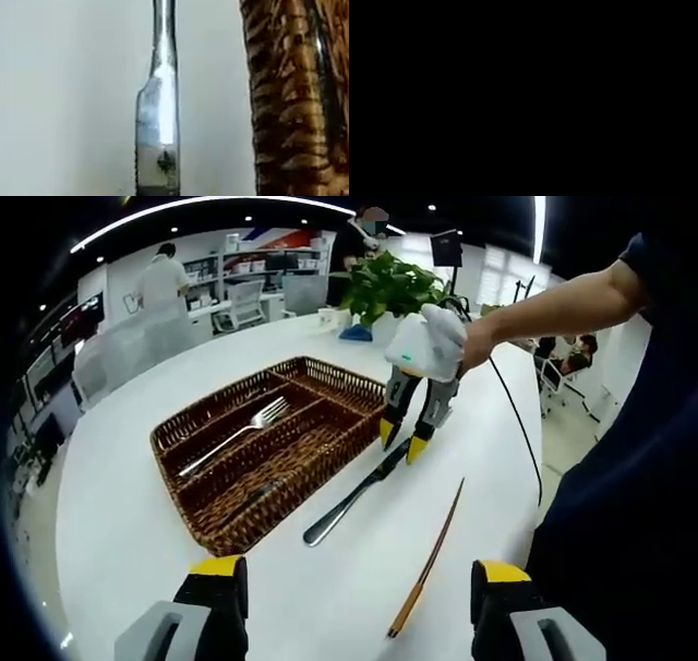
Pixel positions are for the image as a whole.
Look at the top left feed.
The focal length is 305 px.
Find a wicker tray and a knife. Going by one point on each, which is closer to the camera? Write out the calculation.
Wicker tray: pixel (291, 92), depth ~ 9.8 cm
Knife: pixel (160, 108), depth ~ 13.1 cm
Compare the depths: 9.8 < 13.1
Closer to the camera: wicker tray
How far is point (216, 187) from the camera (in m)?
0.127
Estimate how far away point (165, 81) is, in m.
0.137
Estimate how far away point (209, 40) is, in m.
0.150
